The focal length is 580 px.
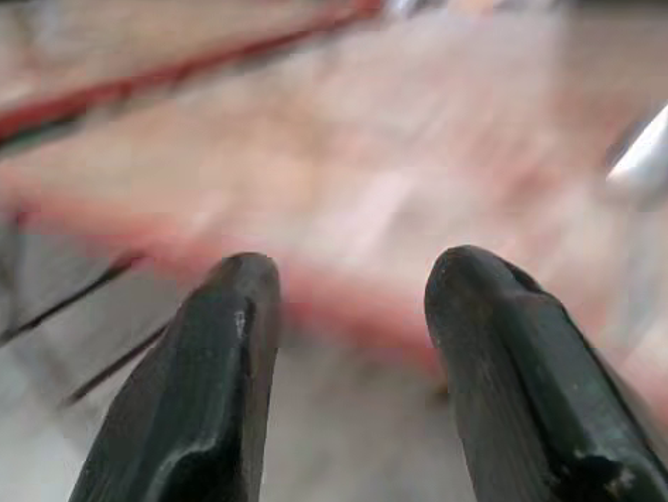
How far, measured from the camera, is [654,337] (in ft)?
0.609

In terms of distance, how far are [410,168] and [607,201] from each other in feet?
0.322

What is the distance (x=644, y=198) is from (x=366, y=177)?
0.435ft

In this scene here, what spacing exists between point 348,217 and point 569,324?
0.638 feet

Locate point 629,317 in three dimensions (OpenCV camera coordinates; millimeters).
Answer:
(98, 22, 194)

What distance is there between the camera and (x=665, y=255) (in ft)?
0.752

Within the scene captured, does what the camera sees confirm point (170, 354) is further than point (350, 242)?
No

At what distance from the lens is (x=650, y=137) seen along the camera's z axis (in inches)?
11.44

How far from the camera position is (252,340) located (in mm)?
70

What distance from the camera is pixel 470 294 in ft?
0.278

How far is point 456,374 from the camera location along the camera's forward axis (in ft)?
0.295

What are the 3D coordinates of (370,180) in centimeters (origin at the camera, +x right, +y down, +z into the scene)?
(1.9, -3.7, 29.8)

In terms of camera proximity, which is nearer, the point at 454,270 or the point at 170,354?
the point at 170,354

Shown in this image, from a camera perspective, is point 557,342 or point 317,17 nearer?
point 557,342

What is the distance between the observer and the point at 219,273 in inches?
3.39

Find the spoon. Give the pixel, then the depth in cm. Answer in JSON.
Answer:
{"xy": [647, 150], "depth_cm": 28.8}

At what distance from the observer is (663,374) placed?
172mm

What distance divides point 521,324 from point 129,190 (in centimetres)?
26.1
